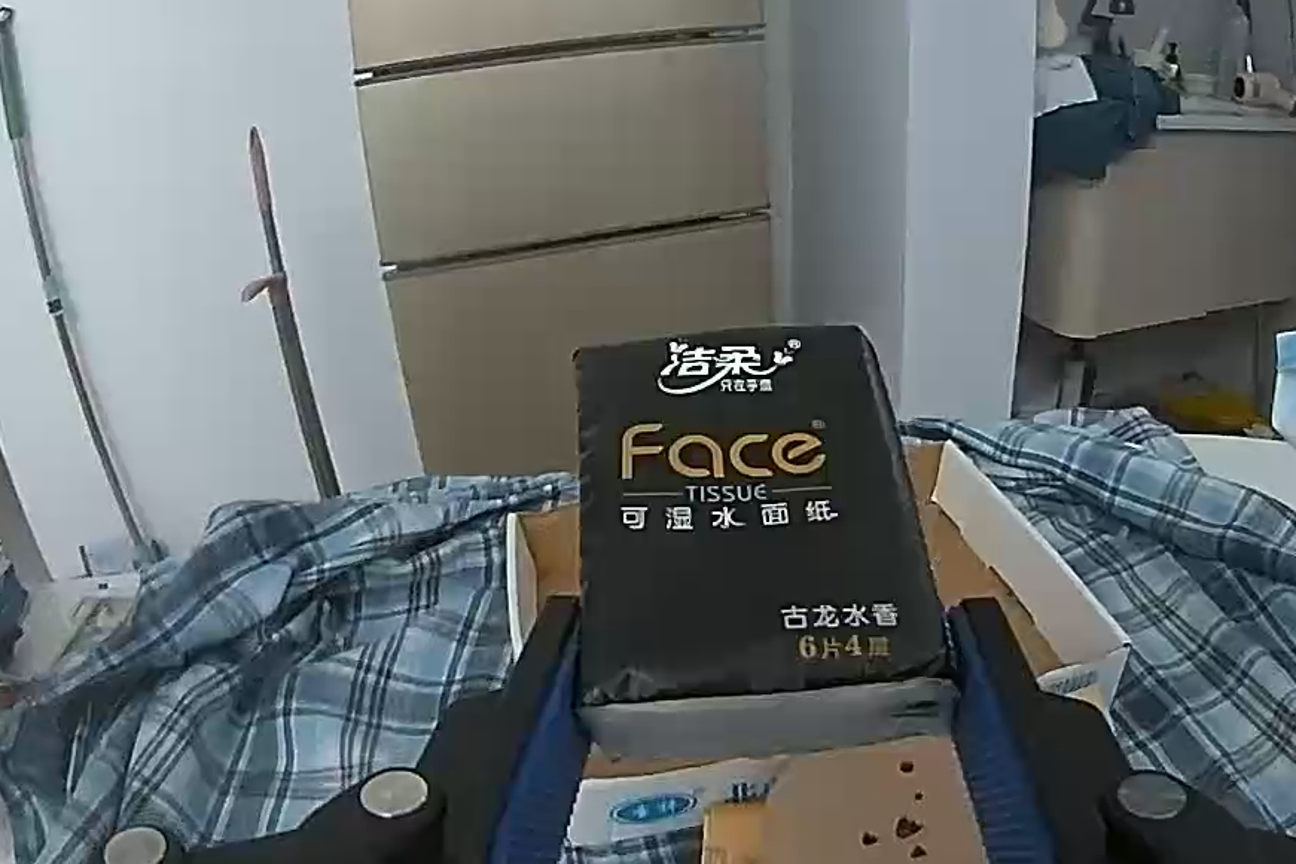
Q: If every pixel's y were replaced by height minus y, which side would the plaid shirt at pixel <296, 658> land on, left or right?
A: Left
Q: Drag the cardboard box at pixel <982, 545> horizontally toward the nearest side edge of the frame. Which of its sides is at the front, right or left?
A: Right
